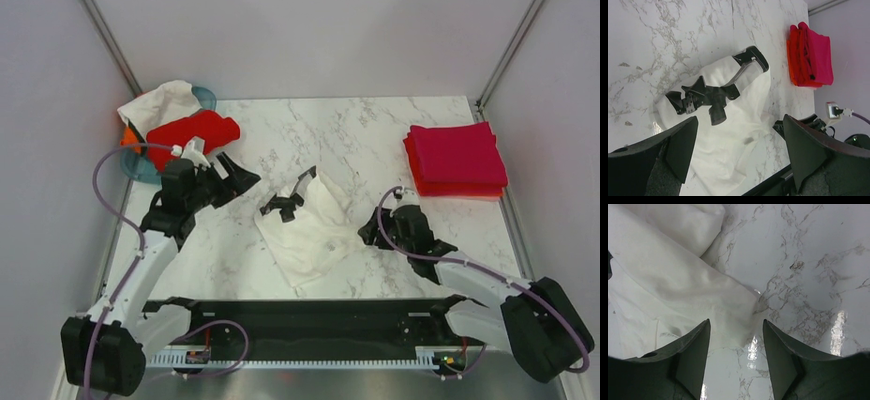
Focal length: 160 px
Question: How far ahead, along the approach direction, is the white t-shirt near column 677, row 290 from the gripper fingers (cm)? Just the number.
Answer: 4.0

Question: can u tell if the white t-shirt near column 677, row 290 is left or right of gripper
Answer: left

